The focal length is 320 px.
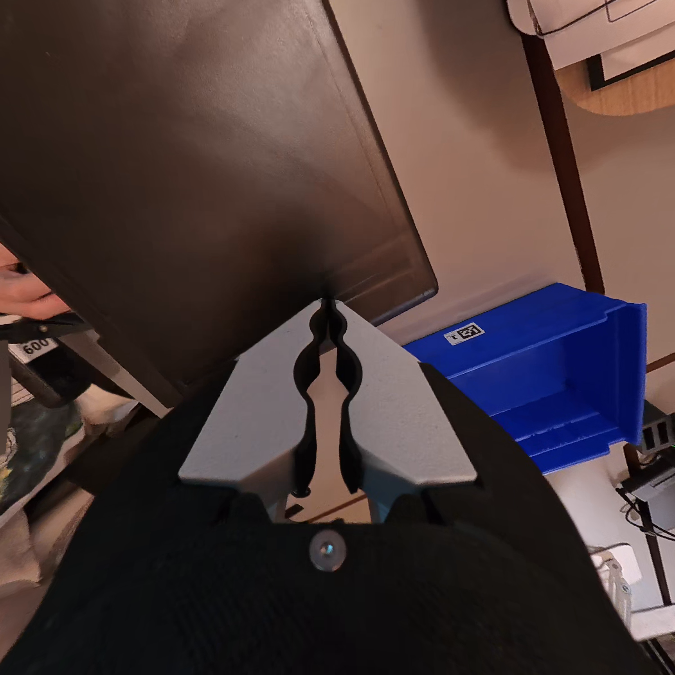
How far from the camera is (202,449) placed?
0.069m

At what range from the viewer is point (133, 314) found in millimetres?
147

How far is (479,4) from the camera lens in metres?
0.263

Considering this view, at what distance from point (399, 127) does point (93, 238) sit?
287mm

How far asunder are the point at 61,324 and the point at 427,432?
29.6cm

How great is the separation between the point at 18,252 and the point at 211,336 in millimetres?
85

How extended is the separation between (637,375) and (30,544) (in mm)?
780

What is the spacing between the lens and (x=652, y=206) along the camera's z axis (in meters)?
0.363

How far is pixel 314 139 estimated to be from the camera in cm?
12.0

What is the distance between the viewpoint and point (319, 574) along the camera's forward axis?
0.157 ft

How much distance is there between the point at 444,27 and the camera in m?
0.268

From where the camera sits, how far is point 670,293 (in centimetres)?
42.3

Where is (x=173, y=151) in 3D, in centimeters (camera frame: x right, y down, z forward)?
(-6.3, -7.1, 11.7)

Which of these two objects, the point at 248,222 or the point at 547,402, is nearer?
the point at 248,222

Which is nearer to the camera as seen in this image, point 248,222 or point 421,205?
point 248,222

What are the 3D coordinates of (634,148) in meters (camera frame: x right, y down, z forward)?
(0.305, -0.195, 0.331)

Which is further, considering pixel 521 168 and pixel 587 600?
pixel 521 168

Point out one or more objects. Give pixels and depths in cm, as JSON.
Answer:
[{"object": "adapter", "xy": [667, 495], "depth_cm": 66.7}, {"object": "blue bin", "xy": [541, 369], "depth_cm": 46.6}]
